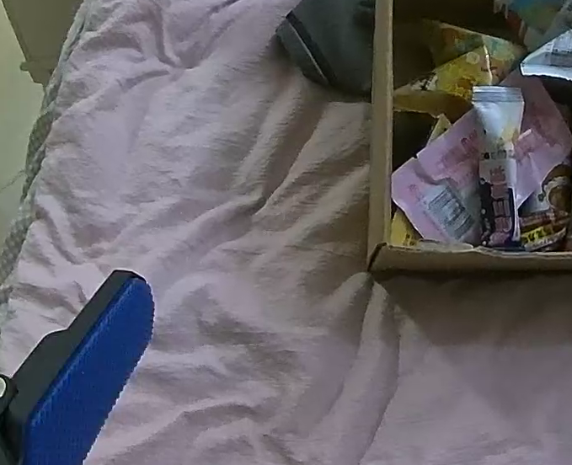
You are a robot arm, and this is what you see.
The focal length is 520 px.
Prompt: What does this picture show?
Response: A gripper finger with a blue pad is over a wrinkled pale pink blanket, near an open cardboard box full of colourful packets and a dark grey item beside it.

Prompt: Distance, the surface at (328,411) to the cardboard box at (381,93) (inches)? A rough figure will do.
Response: 6 inches

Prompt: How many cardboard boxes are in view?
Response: There is one cardboard box.

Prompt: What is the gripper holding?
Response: Nothing that can be seen

